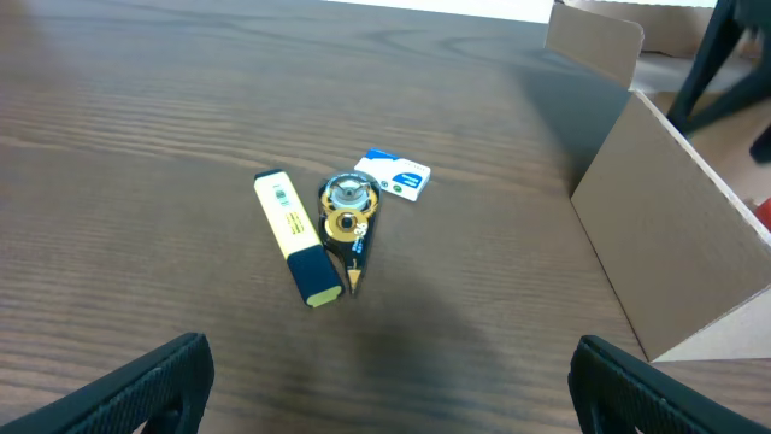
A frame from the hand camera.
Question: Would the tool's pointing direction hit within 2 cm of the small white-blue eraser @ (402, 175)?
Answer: No

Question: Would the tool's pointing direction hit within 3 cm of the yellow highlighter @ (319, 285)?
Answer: No

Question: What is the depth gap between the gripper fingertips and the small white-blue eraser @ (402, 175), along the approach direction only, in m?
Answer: 0.213

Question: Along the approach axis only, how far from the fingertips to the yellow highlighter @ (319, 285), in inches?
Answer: 4.7

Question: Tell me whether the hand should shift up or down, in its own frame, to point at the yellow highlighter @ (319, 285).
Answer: down

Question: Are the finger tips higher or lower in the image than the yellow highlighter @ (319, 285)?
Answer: Lower

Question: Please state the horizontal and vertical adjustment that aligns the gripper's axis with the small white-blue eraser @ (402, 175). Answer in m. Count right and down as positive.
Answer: (0.012, 0.031)

